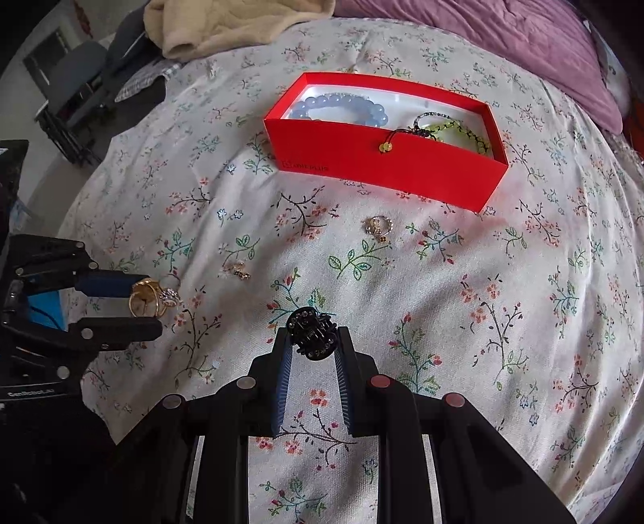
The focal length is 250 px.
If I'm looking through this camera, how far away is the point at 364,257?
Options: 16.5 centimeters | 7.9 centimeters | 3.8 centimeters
16.5 centimeters

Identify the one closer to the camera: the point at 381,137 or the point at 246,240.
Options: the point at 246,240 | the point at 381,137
the point at 381,137

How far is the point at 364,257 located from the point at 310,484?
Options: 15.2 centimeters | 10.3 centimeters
15.2 centimeters

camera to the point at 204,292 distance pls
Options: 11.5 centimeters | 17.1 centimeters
17.1 centimeters

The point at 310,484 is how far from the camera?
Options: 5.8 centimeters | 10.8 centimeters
10.8 centimeters

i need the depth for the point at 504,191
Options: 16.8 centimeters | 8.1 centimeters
16.8 centimeters

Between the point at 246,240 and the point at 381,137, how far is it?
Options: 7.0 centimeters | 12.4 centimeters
12.4 centimeters

